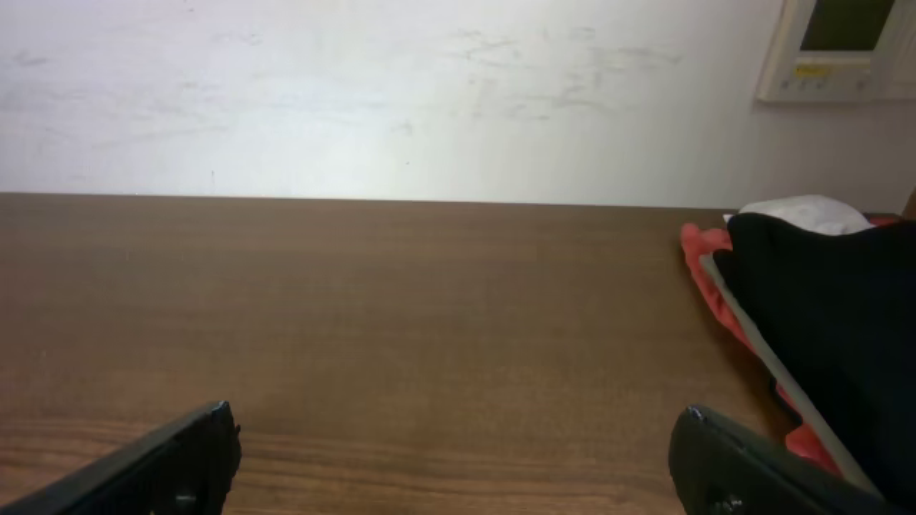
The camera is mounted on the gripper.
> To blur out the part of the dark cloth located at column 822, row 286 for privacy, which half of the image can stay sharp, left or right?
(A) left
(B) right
A
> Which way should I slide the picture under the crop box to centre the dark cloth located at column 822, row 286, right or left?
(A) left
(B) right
A
